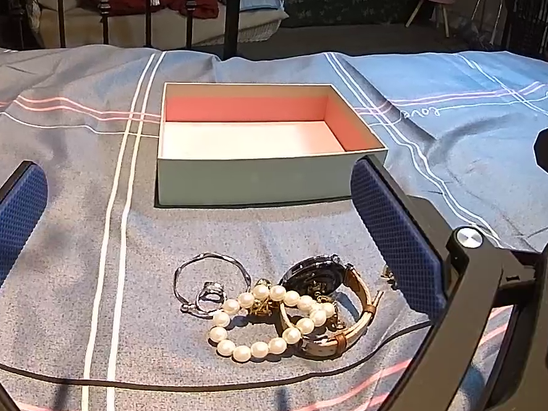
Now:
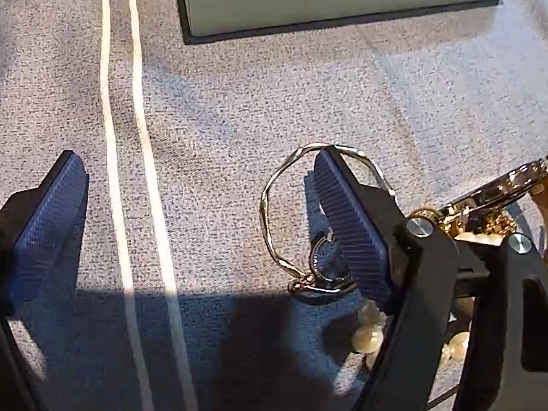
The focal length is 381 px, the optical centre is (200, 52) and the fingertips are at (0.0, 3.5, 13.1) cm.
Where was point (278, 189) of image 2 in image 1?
[186, 269]
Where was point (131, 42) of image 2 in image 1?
[126, 199]
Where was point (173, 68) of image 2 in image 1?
[144, 214]
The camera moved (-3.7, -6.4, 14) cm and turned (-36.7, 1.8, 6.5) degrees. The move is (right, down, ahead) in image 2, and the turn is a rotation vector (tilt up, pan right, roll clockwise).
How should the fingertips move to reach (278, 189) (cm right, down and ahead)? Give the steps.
In image 1: (186, 269)
Lens distortion: too large to triangulate
Depth by eye ≈ 12.4 cm
Right of the camera ≈ 2.7 cm
Down from the camera ≈ 4.7 cm
From the fingertips = (right, down, depth) - fingertips = (2.7, 4.7, 12.4) - (0.0, 3.5, 13.1) = (2.7, 1.2, -0.7) cm
Is that point where the fingertips would close? maybe
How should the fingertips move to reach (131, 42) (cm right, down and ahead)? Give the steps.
In image 1: (126, 199)
Lens distortion: too large to triangulate
Depth by eye ≈ 16.1 cm
Right of the camera = (x - centre x) * depth / focal length = (131 - 200) * 16.1 / 381 = -2.9 cm
Down from the camera = (y - centre y) * depth / focal length = (42 - 52) * 16.1 / 381 = -0.4 cm
From the fingertips = (right, down, depth) - fingertips = (-2.9, -0.4, 16.1) - (0.0, 3.5, 13.1) = (-2.9, -3.9, 3.0) cm
Is that point where the fingertips would close? no
